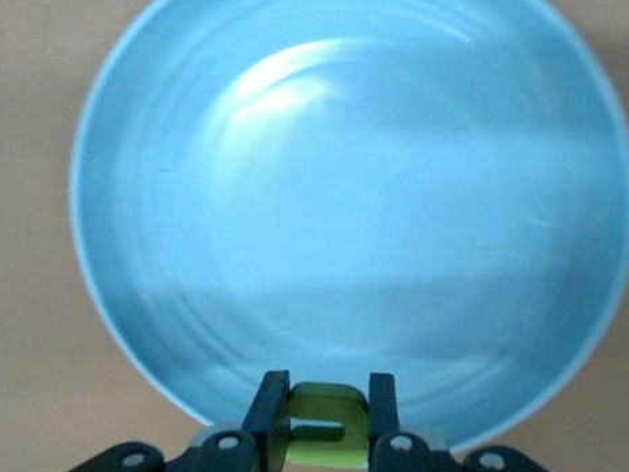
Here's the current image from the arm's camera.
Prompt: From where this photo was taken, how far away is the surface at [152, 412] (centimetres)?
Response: approx. 25.6 cm

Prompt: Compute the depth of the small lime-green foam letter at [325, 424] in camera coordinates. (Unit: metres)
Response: approx. 0.153 m

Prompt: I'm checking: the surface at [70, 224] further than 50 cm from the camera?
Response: no

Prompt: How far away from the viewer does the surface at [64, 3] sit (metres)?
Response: approx. 0.201 m

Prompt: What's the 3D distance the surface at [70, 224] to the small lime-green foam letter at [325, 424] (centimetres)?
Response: approx. 14.3 cm

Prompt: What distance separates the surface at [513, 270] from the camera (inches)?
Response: approx. 8.0 in

